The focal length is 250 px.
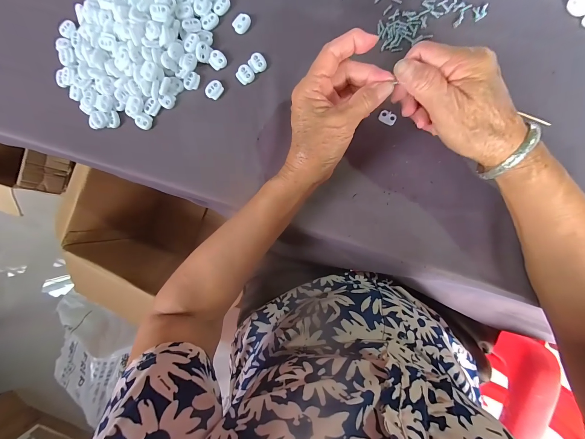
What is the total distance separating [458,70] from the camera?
0.195 metres

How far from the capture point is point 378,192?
0.289 metres

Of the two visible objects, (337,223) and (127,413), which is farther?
(337,223)

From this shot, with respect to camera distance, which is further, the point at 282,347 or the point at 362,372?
the point at 282,347

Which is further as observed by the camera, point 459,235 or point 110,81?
point 110,81

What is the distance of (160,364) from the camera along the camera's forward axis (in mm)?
215

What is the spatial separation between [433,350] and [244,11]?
1.490ft

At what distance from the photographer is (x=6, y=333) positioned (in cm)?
109.0

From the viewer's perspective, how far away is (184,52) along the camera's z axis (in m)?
0.306

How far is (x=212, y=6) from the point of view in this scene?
304 mm

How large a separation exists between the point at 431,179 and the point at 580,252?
13.3 cm

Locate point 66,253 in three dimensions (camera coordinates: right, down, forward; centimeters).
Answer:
(-53.9, 8.2, 60.3)

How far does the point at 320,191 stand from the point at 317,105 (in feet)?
0.323

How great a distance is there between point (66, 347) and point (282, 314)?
0.872 m

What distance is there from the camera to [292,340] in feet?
0.993

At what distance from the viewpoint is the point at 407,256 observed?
0.937 feet

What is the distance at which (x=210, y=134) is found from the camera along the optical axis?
1.039ft

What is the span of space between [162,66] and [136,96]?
0.163 ft

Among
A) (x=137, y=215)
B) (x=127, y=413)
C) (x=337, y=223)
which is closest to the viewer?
(x=127, y=413)

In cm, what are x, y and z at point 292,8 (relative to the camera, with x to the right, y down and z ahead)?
(0.0, -25.0, 29.9)

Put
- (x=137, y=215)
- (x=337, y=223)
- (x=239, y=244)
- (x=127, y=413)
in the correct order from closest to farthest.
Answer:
(x=127, y=413), (x=239, y=244), (x=337, y=223), (x=137, y=215)

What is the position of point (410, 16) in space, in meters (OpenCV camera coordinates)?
(0.130, -0.225, 0.280)

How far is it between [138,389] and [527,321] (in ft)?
1.414
